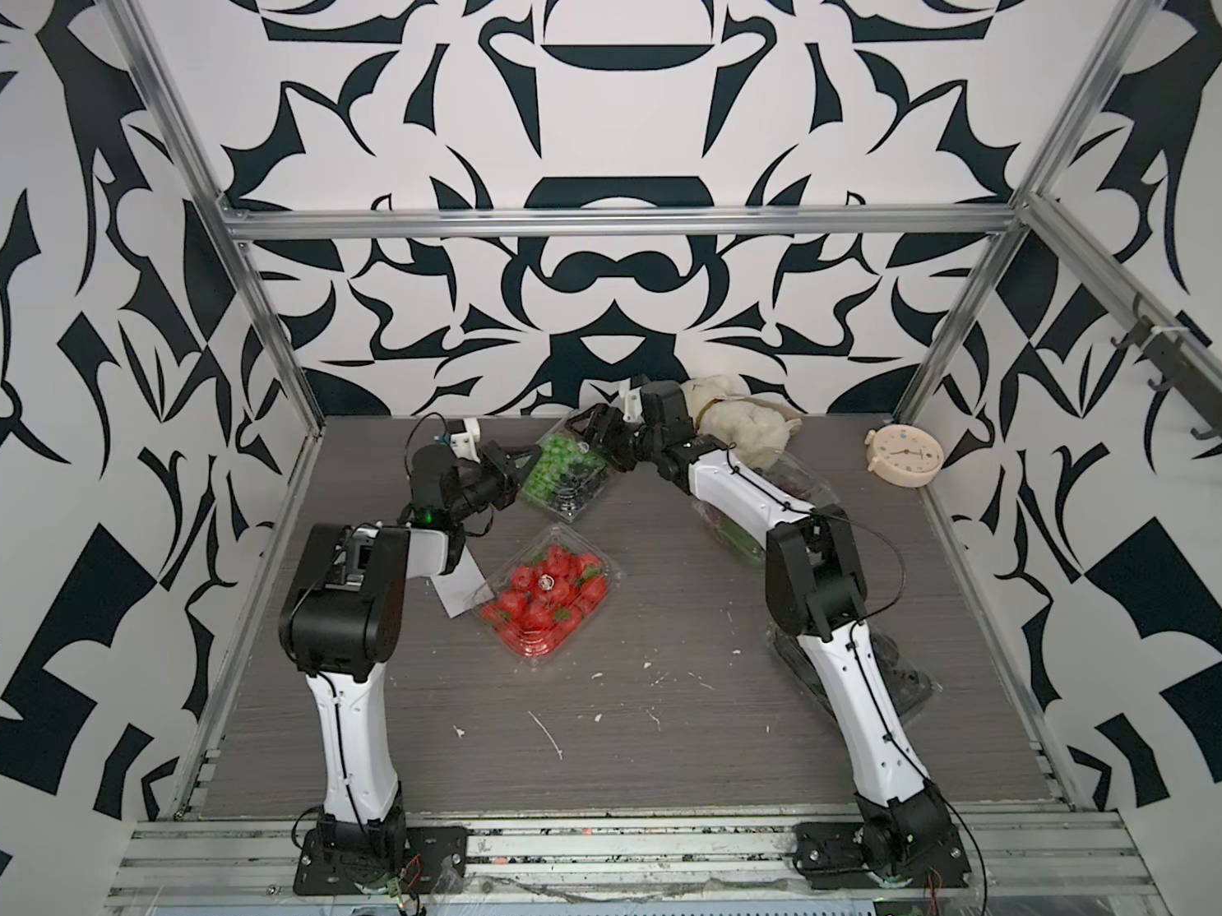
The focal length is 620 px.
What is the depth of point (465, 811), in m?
0.80
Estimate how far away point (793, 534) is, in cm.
66.5
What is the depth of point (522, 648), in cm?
85.6
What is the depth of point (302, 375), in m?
1.18
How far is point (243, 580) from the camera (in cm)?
102.4
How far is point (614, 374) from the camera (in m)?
1.19
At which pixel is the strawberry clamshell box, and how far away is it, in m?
(562, 585), 0.914 m
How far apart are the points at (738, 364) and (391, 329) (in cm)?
64.1
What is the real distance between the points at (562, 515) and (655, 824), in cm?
45.6
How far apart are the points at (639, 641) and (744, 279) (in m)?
0.62
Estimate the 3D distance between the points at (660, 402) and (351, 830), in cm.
62.2
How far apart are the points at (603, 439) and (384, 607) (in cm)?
46.9
